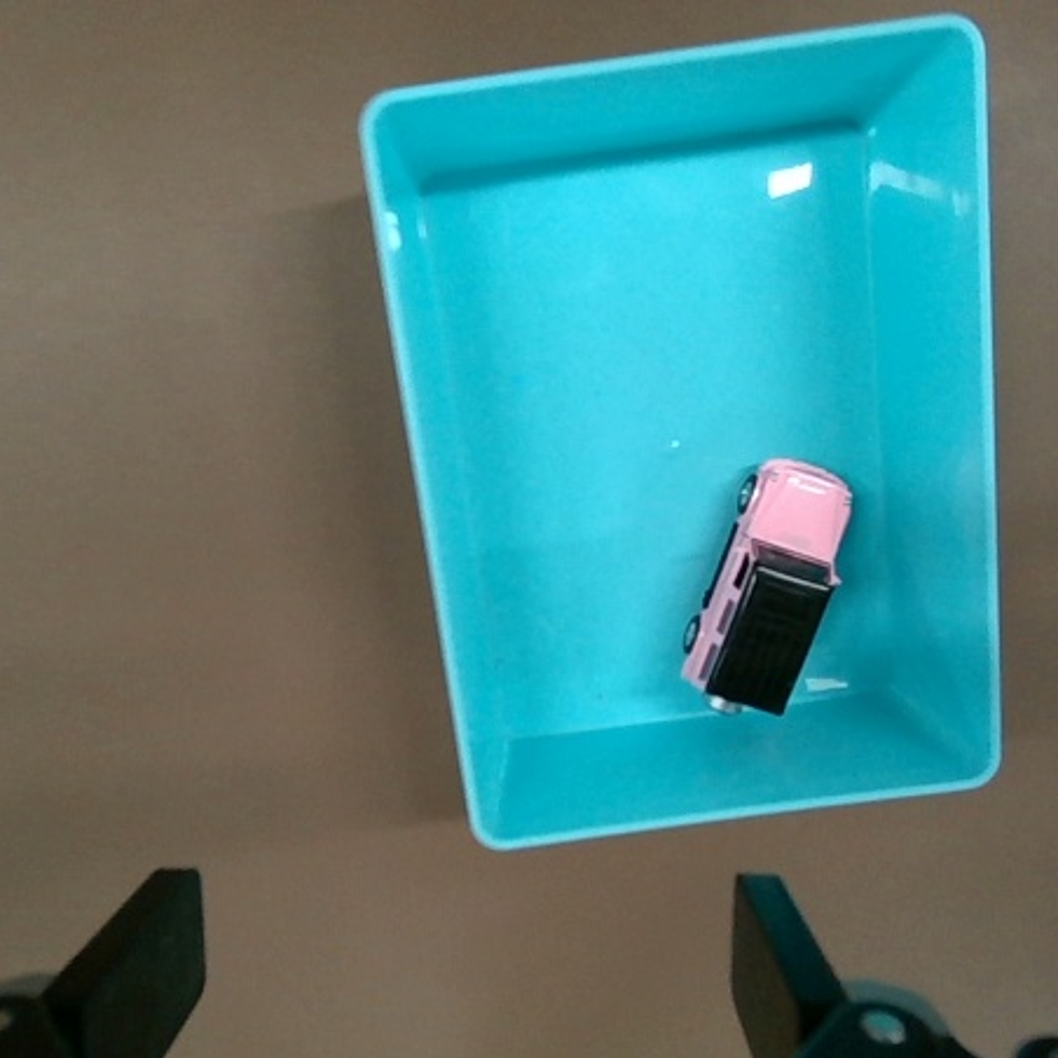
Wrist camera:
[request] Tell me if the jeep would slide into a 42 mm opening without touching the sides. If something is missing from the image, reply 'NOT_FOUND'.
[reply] No
